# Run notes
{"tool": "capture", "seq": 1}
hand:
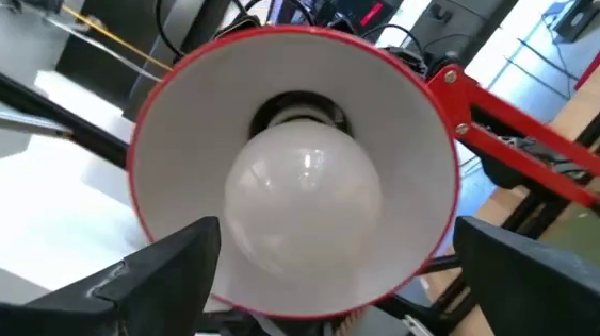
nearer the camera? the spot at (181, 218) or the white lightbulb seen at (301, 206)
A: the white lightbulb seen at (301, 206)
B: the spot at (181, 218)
A
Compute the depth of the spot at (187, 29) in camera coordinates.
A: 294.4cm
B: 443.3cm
A
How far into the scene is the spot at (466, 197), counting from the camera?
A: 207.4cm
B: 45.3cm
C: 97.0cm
A
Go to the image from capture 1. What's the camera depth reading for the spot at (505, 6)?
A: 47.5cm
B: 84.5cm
B
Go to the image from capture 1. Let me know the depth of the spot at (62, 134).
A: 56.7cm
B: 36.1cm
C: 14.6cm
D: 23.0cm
A
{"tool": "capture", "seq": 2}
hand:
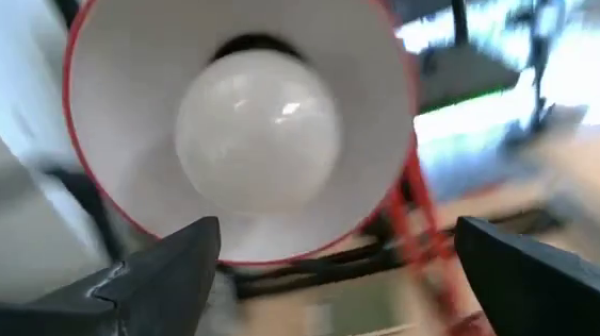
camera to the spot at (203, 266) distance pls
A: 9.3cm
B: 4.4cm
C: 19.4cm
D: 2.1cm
A
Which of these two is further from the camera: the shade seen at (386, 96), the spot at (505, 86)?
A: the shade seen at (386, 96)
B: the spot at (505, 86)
B
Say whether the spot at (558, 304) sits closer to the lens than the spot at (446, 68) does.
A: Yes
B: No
A
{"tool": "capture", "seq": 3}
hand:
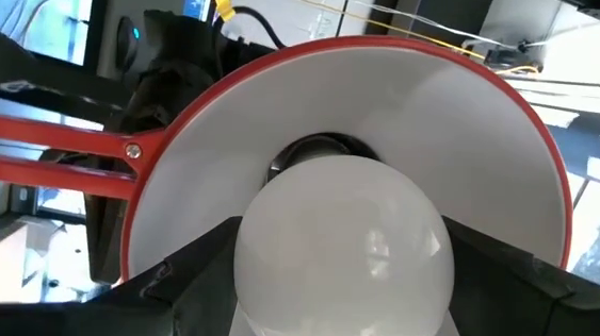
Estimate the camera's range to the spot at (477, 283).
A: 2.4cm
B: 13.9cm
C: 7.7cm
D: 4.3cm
C
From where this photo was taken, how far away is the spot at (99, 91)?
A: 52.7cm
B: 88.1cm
A
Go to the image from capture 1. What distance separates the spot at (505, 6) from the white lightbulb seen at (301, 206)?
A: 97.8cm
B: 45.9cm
A
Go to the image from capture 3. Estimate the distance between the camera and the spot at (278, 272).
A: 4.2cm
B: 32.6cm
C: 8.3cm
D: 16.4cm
C
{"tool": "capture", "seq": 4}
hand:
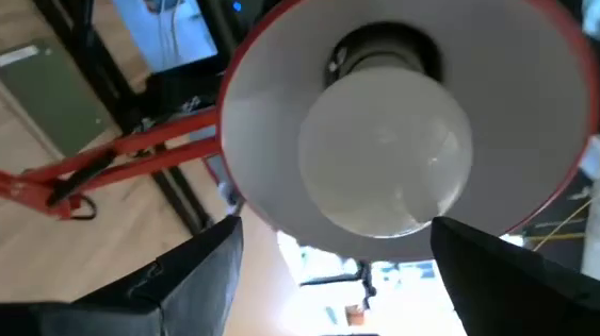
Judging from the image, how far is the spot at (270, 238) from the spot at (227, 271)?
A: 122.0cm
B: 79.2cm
A
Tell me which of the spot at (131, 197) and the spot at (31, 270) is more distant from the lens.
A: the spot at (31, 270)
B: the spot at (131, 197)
B
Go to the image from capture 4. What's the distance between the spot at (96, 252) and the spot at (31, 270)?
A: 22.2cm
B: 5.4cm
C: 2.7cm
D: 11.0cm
D
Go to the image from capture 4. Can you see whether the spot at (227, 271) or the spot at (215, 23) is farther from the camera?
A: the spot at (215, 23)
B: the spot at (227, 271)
A
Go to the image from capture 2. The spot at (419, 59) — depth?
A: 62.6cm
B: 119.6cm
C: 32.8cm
B
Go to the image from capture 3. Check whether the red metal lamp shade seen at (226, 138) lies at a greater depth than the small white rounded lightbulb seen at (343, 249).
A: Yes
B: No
A
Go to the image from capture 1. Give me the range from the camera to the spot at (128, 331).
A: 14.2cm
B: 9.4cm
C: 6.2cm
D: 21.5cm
C
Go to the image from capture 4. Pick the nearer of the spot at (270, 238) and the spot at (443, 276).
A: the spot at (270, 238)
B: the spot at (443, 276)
B
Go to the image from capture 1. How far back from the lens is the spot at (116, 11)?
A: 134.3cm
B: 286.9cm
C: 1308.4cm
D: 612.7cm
B
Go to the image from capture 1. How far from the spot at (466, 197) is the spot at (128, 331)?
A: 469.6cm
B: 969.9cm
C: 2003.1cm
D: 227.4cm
D
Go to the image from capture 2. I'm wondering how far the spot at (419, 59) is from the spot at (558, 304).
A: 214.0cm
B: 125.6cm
B
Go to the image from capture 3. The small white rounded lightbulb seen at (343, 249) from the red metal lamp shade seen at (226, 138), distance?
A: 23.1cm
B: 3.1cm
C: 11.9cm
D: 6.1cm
D
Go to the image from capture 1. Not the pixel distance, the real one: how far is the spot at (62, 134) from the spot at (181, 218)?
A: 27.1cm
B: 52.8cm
B
